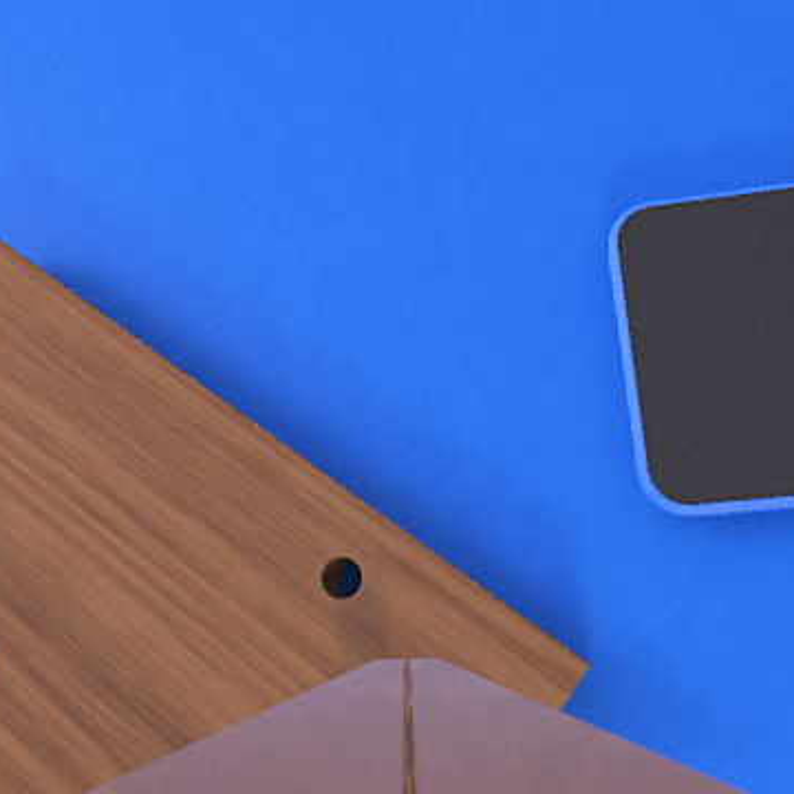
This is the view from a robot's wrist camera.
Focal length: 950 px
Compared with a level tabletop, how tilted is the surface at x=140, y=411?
0°.
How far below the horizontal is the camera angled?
73°.
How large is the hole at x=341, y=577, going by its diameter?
0.01m.
